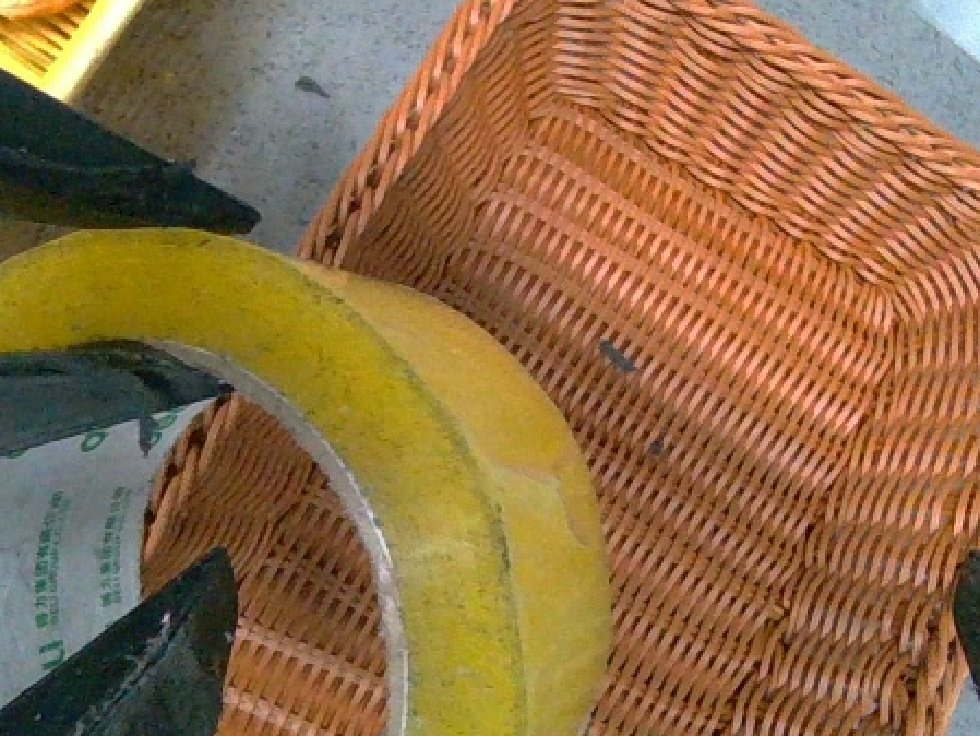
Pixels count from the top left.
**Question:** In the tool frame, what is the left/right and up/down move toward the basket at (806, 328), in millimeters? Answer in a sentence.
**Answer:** To line the gripper up with the basket at (806, 328) in its own frame, it should move 109 millimeters right and 85 millimeters down.

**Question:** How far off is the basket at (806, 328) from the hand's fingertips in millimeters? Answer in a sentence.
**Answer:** The distance separating the basket at (806, 328) from the fingertips is 265 millimeters.

